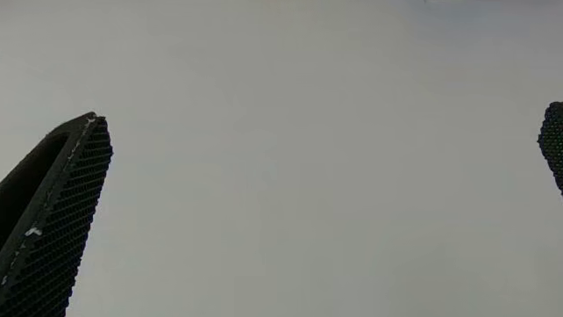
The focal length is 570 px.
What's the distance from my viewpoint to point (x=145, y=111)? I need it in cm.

37.3 centimetres

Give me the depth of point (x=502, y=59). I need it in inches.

16.3 inches

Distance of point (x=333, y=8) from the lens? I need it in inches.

19.1 inches

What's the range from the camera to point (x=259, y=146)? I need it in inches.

13.5 inches

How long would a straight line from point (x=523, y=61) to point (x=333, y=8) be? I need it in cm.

16.0 centimetres

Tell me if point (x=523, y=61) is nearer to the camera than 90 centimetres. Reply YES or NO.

YES

